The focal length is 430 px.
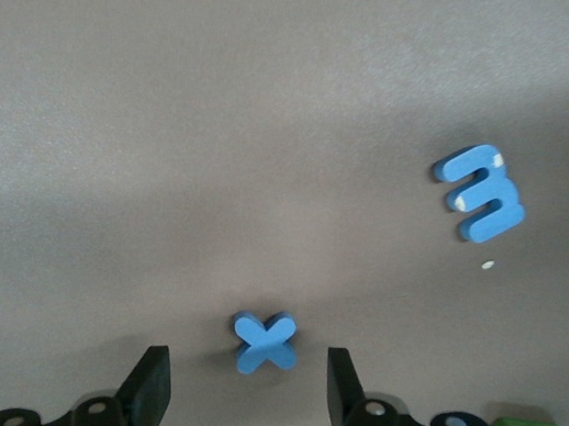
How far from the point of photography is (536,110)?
0.174 m

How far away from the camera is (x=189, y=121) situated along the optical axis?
162 mm

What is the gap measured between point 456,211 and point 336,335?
0.235 feet

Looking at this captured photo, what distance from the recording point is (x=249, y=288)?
0.173m

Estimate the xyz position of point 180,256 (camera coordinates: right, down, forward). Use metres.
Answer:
(-0.041, 0.017, 0.168)

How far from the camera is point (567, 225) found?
0.597ft

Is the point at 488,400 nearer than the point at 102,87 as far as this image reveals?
No

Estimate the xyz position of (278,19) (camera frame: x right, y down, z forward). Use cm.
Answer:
(-0.2, -7.2, 16.0)

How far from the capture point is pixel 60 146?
158 millimetres

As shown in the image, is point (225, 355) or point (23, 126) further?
point (225, 355)

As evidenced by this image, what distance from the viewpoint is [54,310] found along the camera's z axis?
16.6cm

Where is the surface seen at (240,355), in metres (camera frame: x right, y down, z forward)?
(-0.018, 0.057, 0.170)

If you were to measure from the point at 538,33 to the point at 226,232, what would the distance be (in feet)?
0.477

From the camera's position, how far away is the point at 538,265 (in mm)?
183

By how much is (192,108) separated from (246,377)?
112 millimetres

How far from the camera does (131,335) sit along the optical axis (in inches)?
6.73

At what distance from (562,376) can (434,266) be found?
0.082 m

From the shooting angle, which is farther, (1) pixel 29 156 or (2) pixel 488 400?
(2) pixel 488 400

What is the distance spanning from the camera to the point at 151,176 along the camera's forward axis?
0.163m

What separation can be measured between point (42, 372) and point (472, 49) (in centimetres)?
21.6
